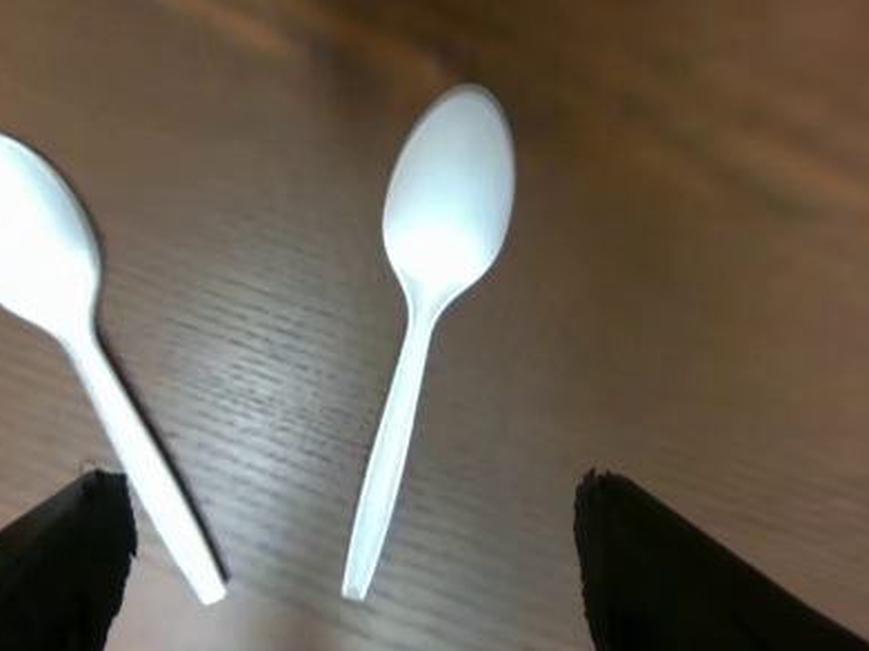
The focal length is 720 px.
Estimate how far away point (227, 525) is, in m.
0.245
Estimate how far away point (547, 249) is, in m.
0.223
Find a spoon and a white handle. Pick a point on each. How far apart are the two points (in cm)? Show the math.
Spoon: pixel (452, 185), depth ~ 21.4 cm
White handle: pixel (141, 454), depth ~ 23.8 cm
Offset in the image plane ~ 13.1 cm
Depth offset = 23.8 - 21.4 = 2.4 cm
Straight-line distance = sqrt(offset in the image plane**2 + depth offset**2) = sqrt(13.1**2 + 2.4**2) = 13.3 cm
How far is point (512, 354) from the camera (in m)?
0.230
